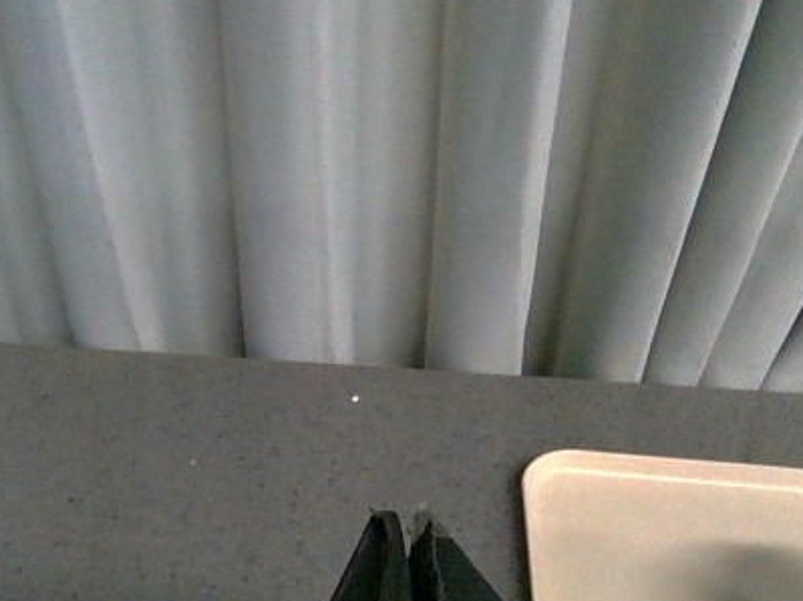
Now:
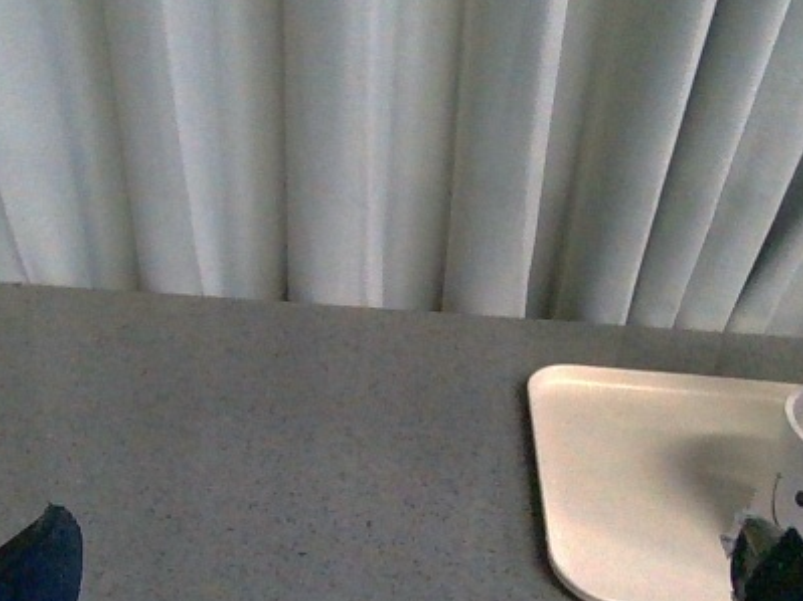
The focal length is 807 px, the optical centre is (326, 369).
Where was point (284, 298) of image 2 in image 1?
[239, 352]
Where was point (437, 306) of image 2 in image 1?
[418, 360]
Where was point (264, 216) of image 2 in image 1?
[210, 257]
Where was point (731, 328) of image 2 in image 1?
[768, 386]
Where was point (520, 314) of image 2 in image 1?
[515, 371]
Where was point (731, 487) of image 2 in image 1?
out of view
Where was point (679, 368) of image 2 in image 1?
[708, 445]
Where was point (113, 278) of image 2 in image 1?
[39, 330]
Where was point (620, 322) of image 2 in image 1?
[635, 379]
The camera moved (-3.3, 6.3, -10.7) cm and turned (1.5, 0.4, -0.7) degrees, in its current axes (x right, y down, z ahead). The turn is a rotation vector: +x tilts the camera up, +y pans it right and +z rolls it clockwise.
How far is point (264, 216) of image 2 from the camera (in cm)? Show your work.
Same point in image 1: (210, 257)
Lens distortion: small
Without the rotation = (210, 257) rotated by (-1.5, -0.4, 0.7) degrees = (206, 277)
Disparity in y = 277 - 216 = 61 px
Pixels from centre = 277 - 369 = -92 px
Depth = (focal length * move down - pixels from centre * move ahead) / disparity = (807 * 6.3 - (-92) * (-10.7)) / 61 = (5084.1 - 984.4) / 61 = 4099.7 / 61 = 67.2 cm
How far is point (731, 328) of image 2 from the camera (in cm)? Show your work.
Same point in image 1: (768, 386)
Lens distortion: small
Without the rotation = (768, 386) rotated by (-1.5, -0.4, 0.7) degrees = (761, 412)
Disparity in y = 412 - 328 = 84 px
Pixels from centre = 412 - 369 = 43 px
Depth = (focal length * move down - pixels from centre * move ahead) / disparity = (807 * 6.3 - 43 * (-10.7)) / 84 = (5084.1 - (-460.1)) / 84 = 5544.2 / 84 = 66.0 cm
